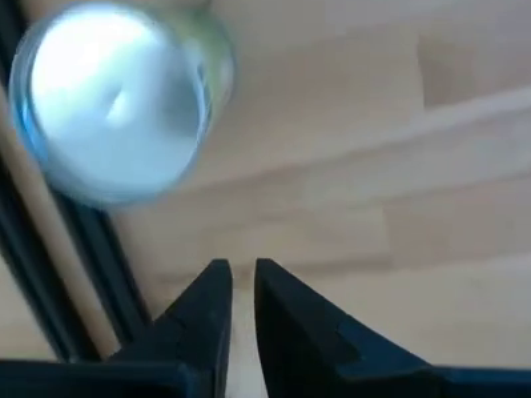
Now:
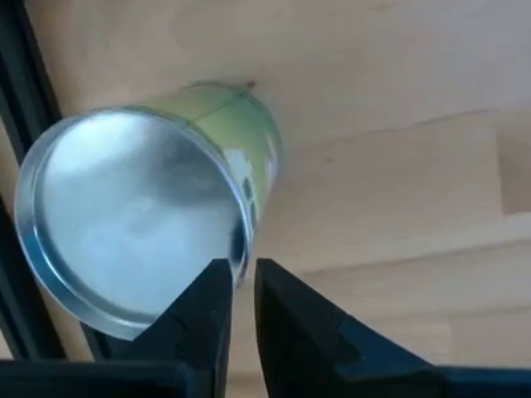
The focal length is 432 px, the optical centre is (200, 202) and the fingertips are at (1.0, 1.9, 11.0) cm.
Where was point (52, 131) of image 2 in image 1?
[34, 29]
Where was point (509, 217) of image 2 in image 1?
[430, 111]
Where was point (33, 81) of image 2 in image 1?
[10, 3]
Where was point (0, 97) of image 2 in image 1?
out of view
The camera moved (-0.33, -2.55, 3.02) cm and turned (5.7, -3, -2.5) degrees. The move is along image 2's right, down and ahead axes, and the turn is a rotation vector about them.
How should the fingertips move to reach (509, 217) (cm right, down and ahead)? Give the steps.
Same point in image 1: (430, 111)
Lens distortion: small
With the camera's turn undone = (430, 111) rotated by (-5.7, 3, 2.5) degrees = (459, 164)
Disparity in y = 164 - 217 = -53 px
Pixels from centre = 164 - 202 = -38 px
Depth = (focal length * move down - pixels from centre * move ahead) / disparity = (432 * (-2.55) - (-38) * 3.02) / (-53) = (-1101.6 - (-114.76)) / (-53) = -986.84 / (-53) = 18.6 cm
Right of the camera = (x - centre x) * depth / focal length = (509 - 200) * 18.6 / 432 = 13.3 cm
Down from the camera = (y - centre y) * depth / focal length = (217 - 202) * 18.6 / 432 = 0.6 cm
From the fingertips = (right, down, depth) - fingertips = (13.3, 0.6, 18.6) - (1.0, 1.9, 11.0) = (12.3, -1.3, 7.6) cm
Is that point where the fingertips would close? no
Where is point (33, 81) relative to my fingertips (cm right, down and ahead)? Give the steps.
Same point in image 1: (10, 3)
Lens distortion: small
With the camera's turn undone = (10, 3) rotated by (-5.7, 3, 2.5) degrees = (51, 49)
Disparity in y = 49 - 81 = -32 px
Pixels from centre = 49 - 202 = -153 px
Depth = (focal length * move down - pixels from centre * move ahead) / disparity = (432 * (-2.55) - (-153) * 3.02) / (-32) = (-1101.6 - (-462.06)) / (-32) = -639.54 / (-32) = 20.0 cm
Right of the camera = (x - centre x) * depth / focal length = (33 - 200) * 20.0 / 432 = -7.7 cm
Down from the camera = (y - centre y) * depth / focal length = (81 - 202) * 20.0 / 432 = -5.6 cm
From the fingertips = (right, down, depth) - fingertips = (-7.7, -5.6, 20.0) - (1.0, 1.9, 11.0) = (-8.7, -7.5, 9.0) cm
Is that point where the fingertips would close? no
